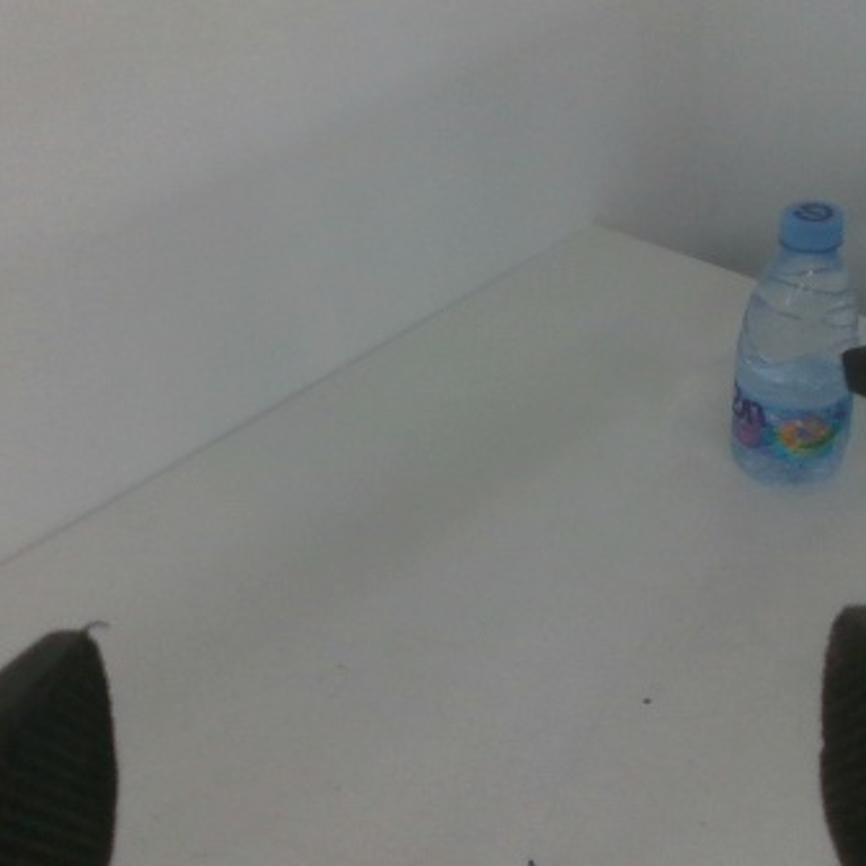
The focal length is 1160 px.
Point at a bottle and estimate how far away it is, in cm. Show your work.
Position in the image: (789, 411)
Endpoints: (787, 481), (807, 201)
Span in the image = sqrt((807 - 787)^2 + (481 - 201)^2) = 281 px
Real span ≈ 15.9 cm
Distance from the camera = focal length * real span / span in the image = 1160 * 15.9 / 281 = 65.6 cm
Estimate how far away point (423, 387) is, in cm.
77.7
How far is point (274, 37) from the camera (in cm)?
66.2
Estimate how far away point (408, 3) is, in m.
0.717
